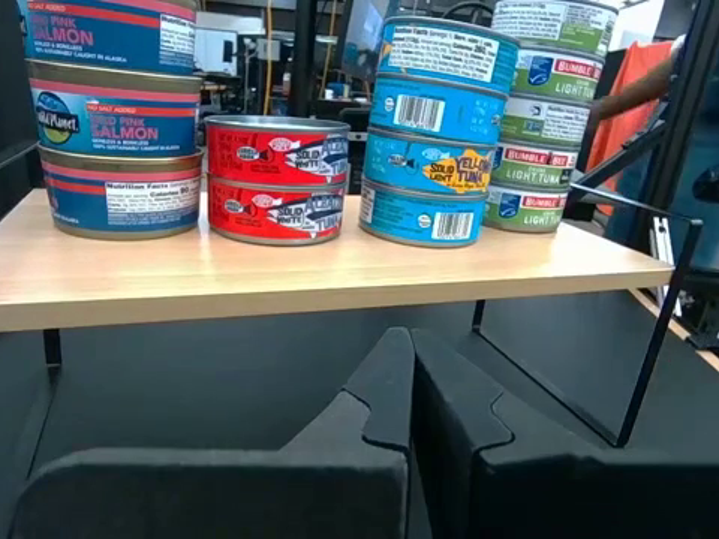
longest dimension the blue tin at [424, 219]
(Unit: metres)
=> 0.080 m.
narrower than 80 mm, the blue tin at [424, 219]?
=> Yep.
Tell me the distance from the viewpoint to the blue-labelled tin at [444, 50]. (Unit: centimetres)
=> 27.0 cm.
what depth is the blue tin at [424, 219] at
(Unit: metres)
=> 0.306 m.
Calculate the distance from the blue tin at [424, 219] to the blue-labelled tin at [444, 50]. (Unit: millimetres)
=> 98 mm.
